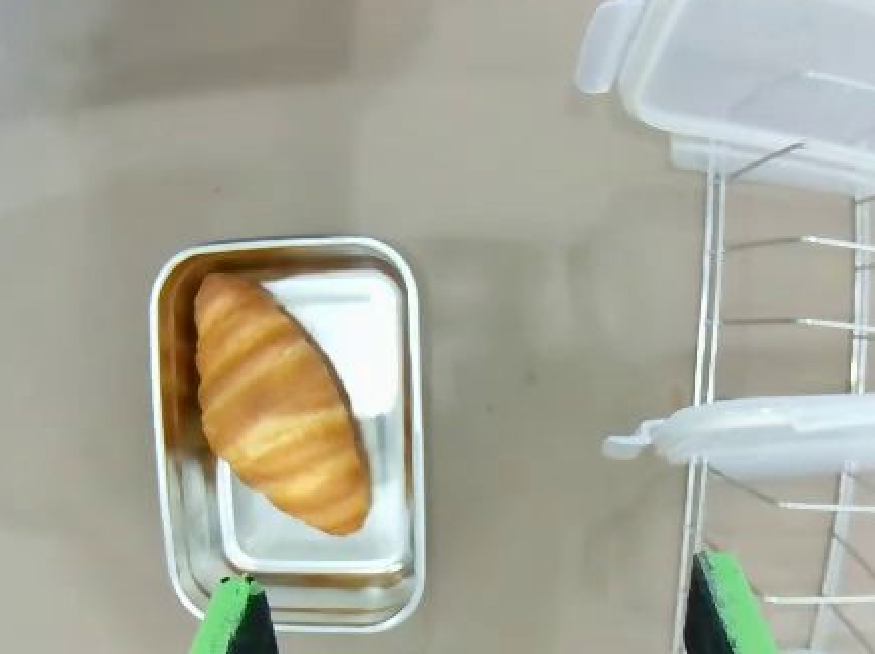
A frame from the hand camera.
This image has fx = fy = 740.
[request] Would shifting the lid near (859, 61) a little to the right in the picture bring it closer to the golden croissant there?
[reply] no
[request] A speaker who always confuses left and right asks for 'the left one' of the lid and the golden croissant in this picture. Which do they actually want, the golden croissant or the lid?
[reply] the lid
